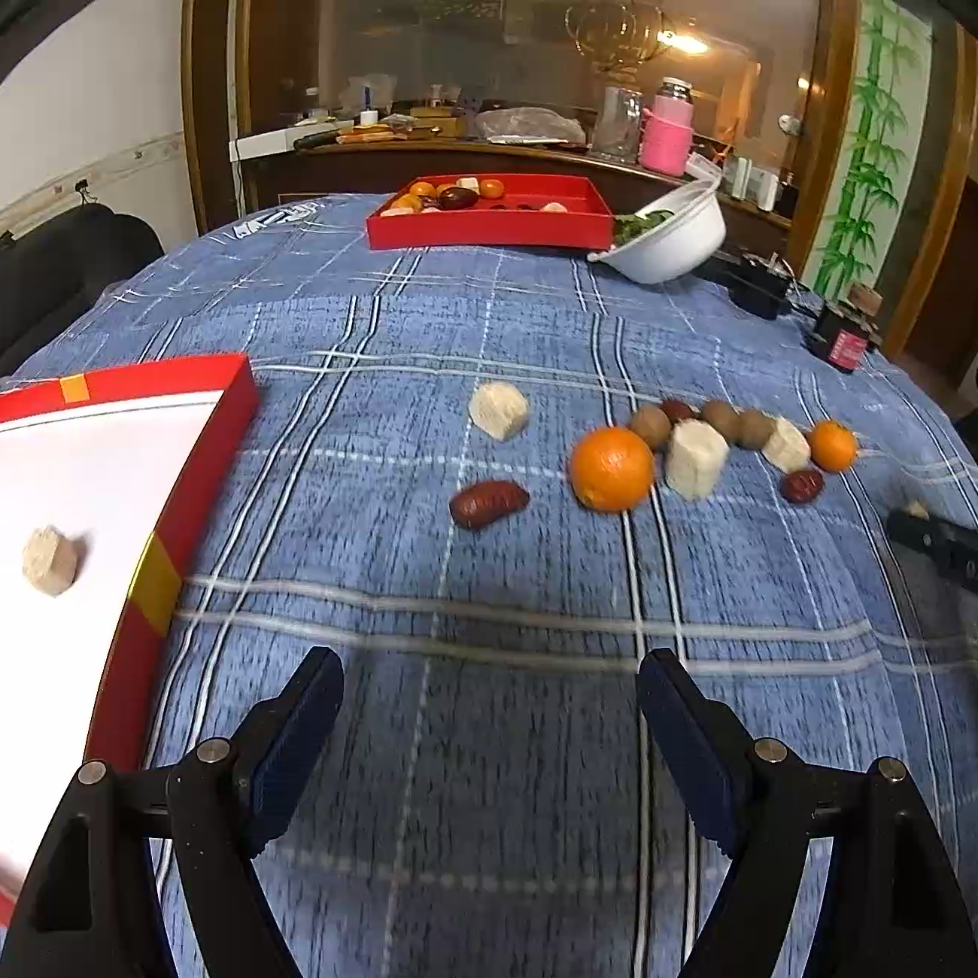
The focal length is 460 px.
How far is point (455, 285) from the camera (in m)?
0.32
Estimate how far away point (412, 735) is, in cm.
12.5
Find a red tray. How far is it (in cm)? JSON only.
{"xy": [586, 226], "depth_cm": 35.0}
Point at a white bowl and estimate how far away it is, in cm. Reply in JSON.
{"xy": [690, 235], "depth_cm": 28.7}
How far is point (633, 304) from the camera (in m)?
0.33
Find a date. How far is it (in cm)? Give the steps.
Location: (490, 500)
Edges: (452, 518), (520, 486)
Apparent size = √((520 - 452)² + (518 - 486)²) = 75 px
Real size ≈ 2.9 cm
Depth = focal length · real size / apparent size = 460 · 2.9 / 75 = 17.8 cm
